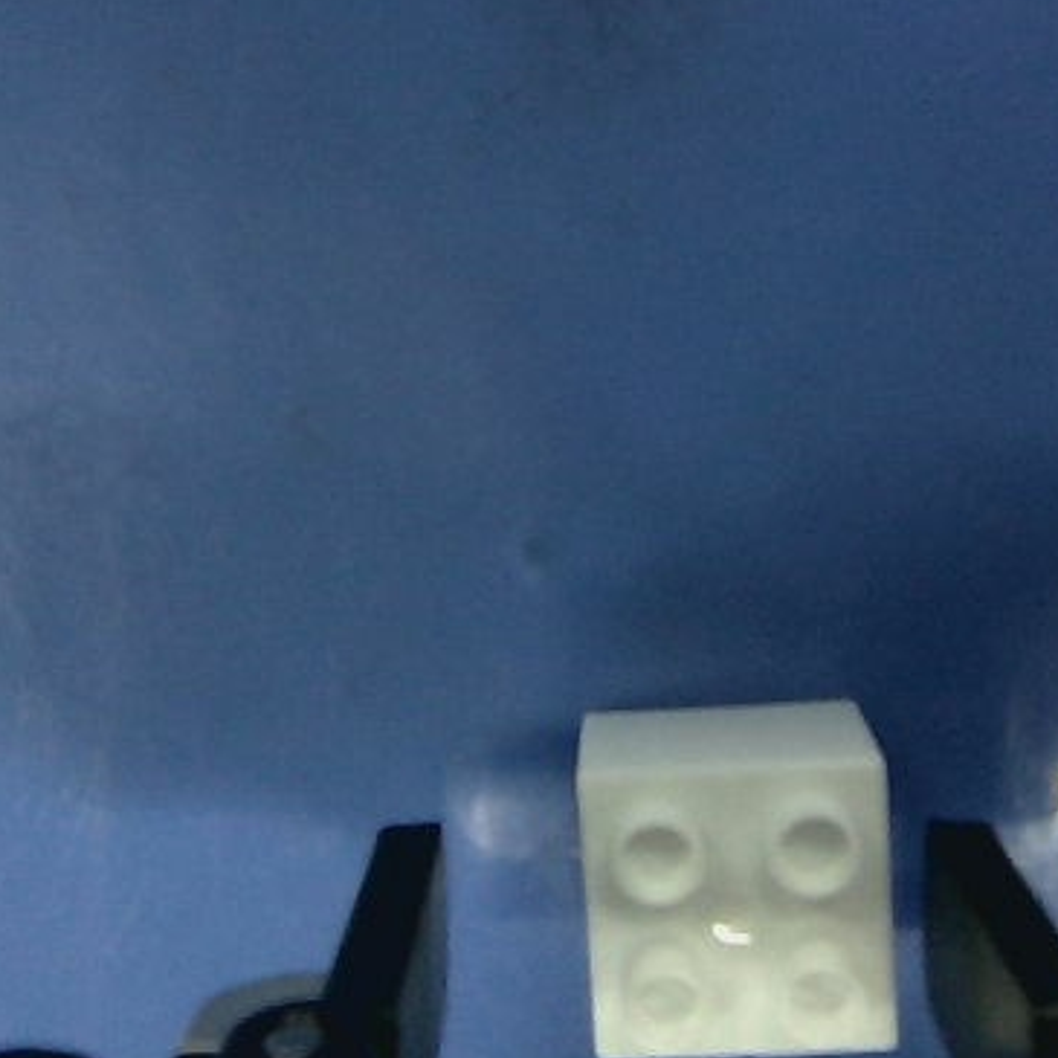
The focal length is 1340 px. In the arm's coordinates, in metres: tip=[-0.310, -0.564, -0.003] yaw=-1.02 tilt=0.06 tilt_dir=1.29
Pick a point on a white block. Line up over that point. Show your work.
White block: pixel (731, 917)
Where the gripper would land: (697, 881)
Error right in the picture ≈ 0.003 m
Error up in the picture ≈ 0.004 m
Picture right, in the arm's axes = (cos(yaw), sin(yaw)) = (cos(-1.02), sin(-1.02)) = (0.523, -0.852)
Picture up, in the arm's axes = (-sin(yaw), cos(yaw)) = (0.852, 0.523)
Move = error right × picture right + error up × picture up = 0.003 × (0.523, -0.852) + 0.004 × (0.852, 0.523) = (0.005, 0.000) m
Goal = tip + move = (-0.310, -0.564) + (0.005, 0.000) = (-0.305, -0.564) m
Length of the move = √(0.005² + 0.000²) = 0.005 m
Lined up before moving (within 0.02 m)? 0.005 < 0.02, so yes
